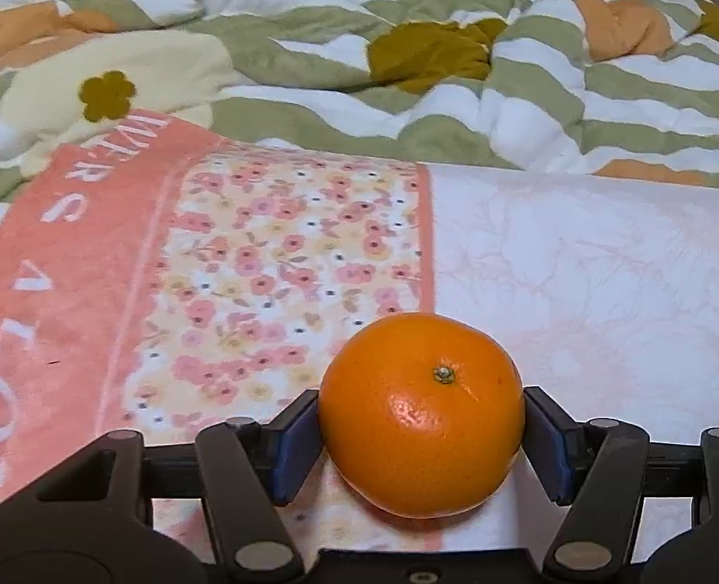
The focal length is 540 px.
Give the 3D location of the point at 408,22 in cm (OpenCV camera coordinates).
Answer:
(5.8, -36.0, 66.0)

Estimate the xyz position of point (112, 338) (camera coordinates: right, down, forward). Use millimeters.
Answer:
(-92, 17, 185)

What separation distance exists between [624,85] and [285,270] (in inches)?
25.59

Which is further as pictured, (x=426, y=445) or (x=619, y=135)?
(x=619, y=135)

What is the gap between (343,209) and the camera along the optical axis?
0.737ft

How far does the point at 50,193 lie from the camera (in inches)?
8.48

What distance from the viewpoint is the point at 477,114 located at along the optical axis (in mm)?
493

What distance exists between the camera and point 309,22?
630 mm

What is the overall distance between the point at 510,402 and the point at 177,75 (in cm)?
55.1

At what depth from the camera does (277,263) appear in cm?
20.9

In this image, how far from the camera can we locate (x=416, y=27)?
2.057 feet

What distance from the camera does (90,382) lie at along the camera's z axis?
17.4 centimetres

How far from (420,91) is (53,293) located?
1.575ft

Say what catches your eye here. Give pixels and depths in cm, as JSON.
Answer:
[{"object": "orange", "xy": [422, 415], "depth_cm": 12.3}]

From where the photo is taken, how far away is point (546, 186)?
243mm

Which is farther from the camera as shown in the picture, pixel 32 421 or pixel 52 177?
pixel 52 177

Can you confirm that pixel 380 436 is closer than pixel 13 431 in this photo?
Yes

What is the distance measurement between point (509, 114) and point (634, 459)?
1.529 feet
